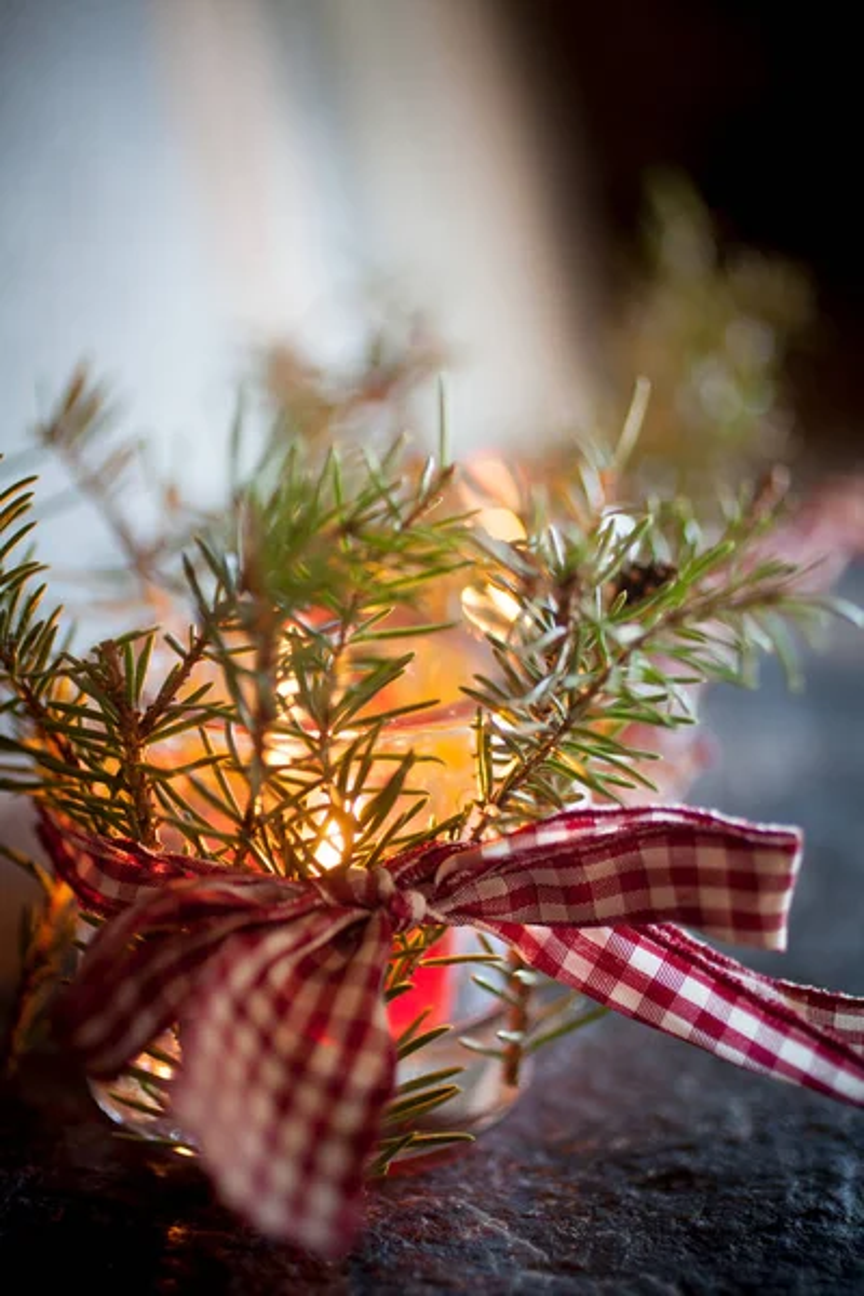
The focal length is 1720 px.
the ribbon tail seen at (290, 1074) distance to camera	26.3 centimeters
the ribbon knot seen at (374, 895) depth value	28.9 centimeters
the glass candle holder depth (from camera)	35.3 centimeters
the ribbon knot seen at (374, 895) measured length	1.9 centimeters
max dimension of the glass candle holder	10.5 centimeters
